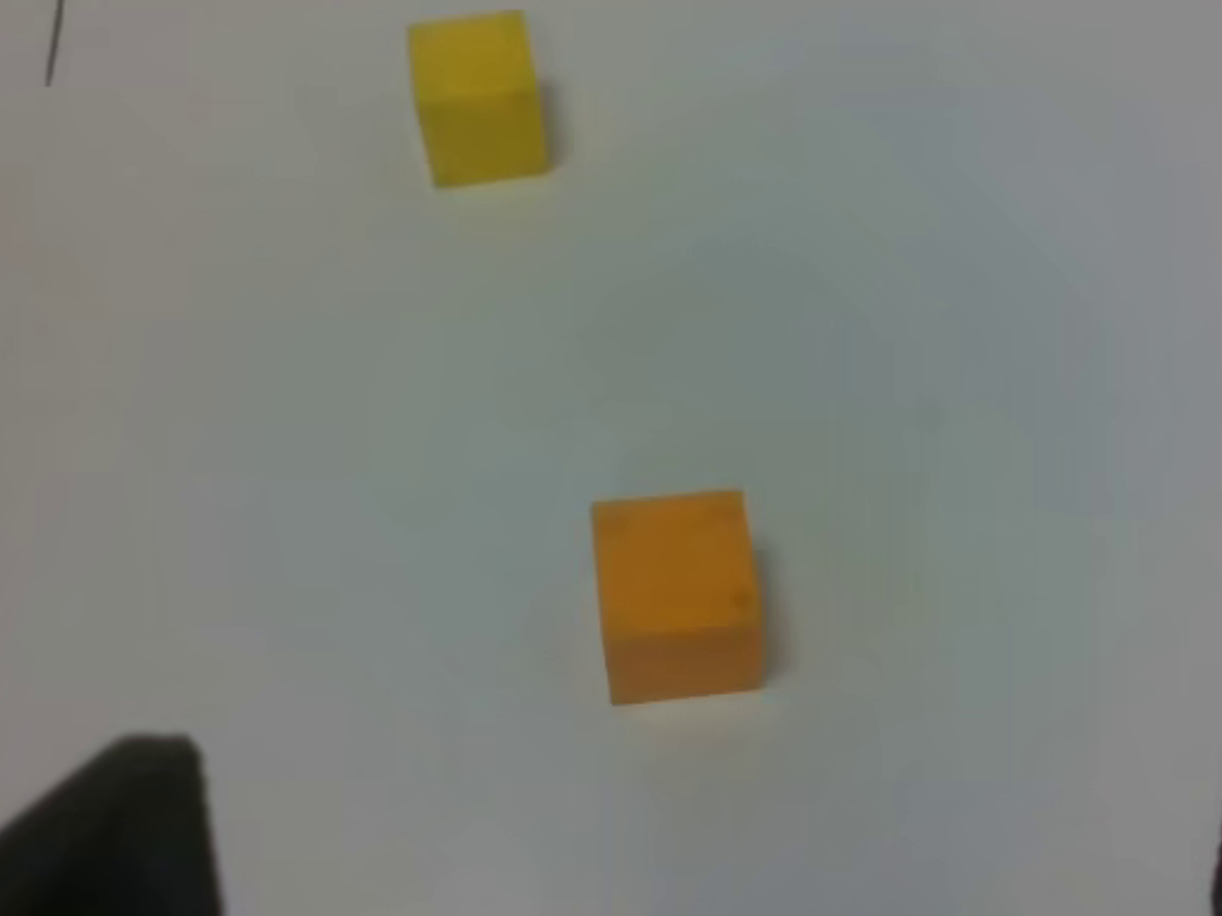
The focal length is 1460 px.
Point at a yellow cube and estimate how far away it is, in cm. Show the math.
Location: (480, 95)
Opposite edges: (468, 18), (489, 181)
Apparent span = √((489 - 468)² + (181 - 18)²) = 164 px
Actual span ≈ 5.3 cm
Distance from the camera = focal length · actual span / apparent span = 1460 · 5.3 / 164 = 47.2 cm
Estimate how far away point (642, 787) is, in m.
0.366
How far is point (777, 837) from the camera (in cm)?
35.8
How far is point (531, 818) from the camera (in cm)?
36.1
